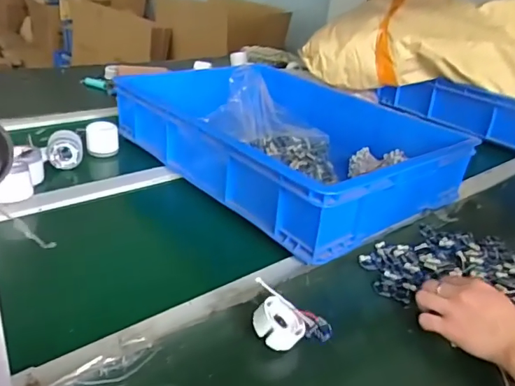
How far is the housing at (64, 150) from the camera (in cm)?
86.3
